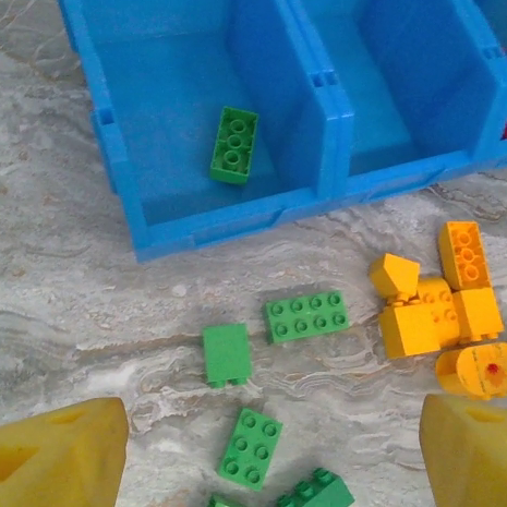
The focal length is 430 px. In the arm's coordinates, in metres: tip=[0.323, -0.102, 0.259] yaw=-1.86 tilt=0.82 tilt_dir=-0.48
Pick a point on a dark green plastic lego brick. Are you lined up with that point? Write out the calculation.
Dark green plastic lego brick: at (254, 438)
Spot straight below the gripper: (207, 419)
Error right in the picture: about 0.033 m
Error up in the picture: about -0.013 m
Picture right, in the arm's axes = (cos(yaw), sin(yaw)) = (cos(-1.86), sin(-1.86)) = (-0.285, -0.958)
Picture up, in the arm's axes = (-sin(yaw), cos(yaw)) = (0.958, -0.285)
Move = error right * picture right + error up * picture up = 0.033 * (-0.285, -0.958) + (-0.013) * (0.958, -0.285) = (-0.022, -0.028) m
Goal = tip + move = (0.323, -0.102) + (-0.022, -0.028) = (0.301, -0.130) m
Length of the move = sqrt((-0.022)^2 + (-0.028)^2) = 0.036 m
Lined up (within 0.02 m)? 0.036 >= 0.02, so no
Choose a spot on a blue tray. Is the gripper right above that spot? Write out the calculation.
Blue tray: at (383, 95)
Spot straight below the gripper: (207, 419)
Error right in the picture: about 0.166 m
Error up in the picture: about 0.315 m
Picture right, in the arm's axes = (cos(yaw), sin(yaw)) = (cos(-1.86), sin(-1.86)) = (-0.285, -0.958)
Picture up, in the arm's axes = (-sin(yaw), cos(yaw)) = (0.958, -0.285)
Move = error right * picture right + error up * picture up = 0.166 * (-0.285, -0.958) + 0.315 * (0.958, -0.285) = (0.254, -0.249) m
Goal = tip + move = (0.323, -0.102) + (0.254, -0.249) = (0.577, -0.351) m
Length of the move = sqrt(0.254^2 + (-0.249)^2) = 0.356 m
Lined up (within 0.02 m)? 0.356 >= 0.02, so no
